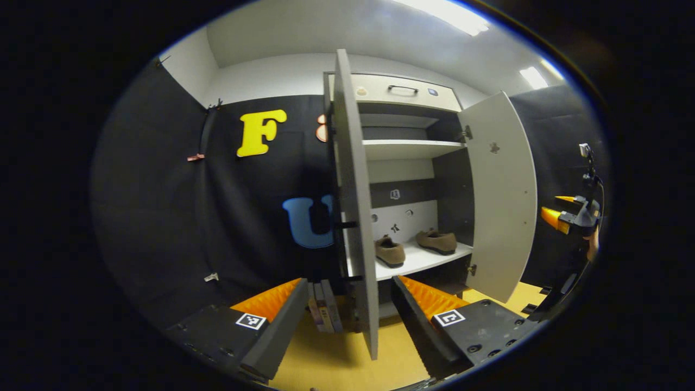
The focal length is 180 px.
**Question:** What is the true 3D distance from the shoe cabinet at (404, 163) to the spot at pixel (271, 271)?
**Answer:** Looks like 95.1 centimetres.

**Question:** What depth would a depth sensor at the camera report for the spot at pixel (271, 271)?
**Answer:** The spot at pixel (271, 271) sits about 82.0 centimetres away.

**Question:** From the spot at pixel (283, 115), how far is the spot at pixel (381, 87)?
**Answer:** I get 62.4 centimetres.

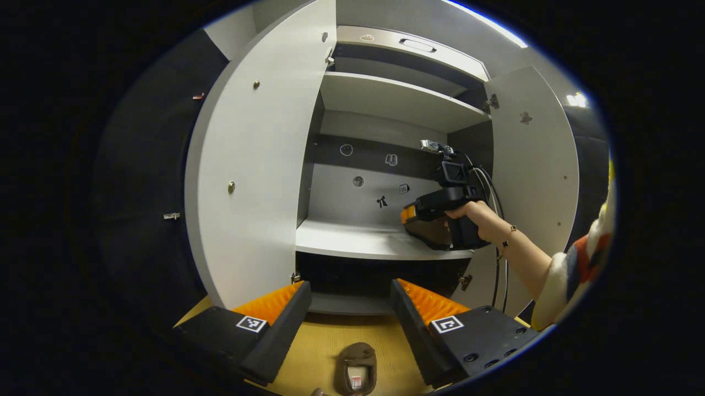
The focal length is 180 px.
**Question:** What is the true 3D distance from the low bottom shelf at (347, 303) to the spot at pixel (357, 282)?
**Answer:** Looks like 11.5 centimetres.

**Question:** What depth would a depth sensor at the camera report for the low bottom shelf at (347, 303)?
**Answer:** The low bottom shelf at (347, 303) sits about 39.5 centimetres away.

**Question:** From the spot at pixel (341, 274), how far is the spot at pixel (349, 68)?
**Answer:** I get 83.1 centimetres.

